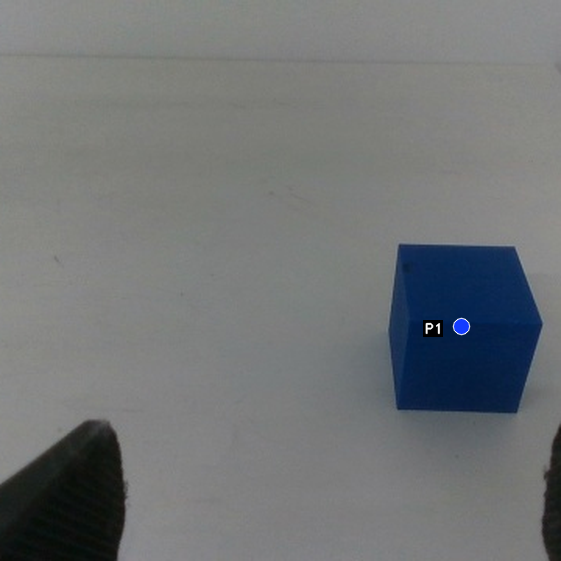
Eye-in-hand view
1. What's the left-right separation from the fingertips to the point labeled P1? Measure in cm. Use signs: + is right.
+5.4
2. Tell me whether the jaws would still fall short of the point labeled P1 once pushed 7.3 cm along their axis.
Yes.
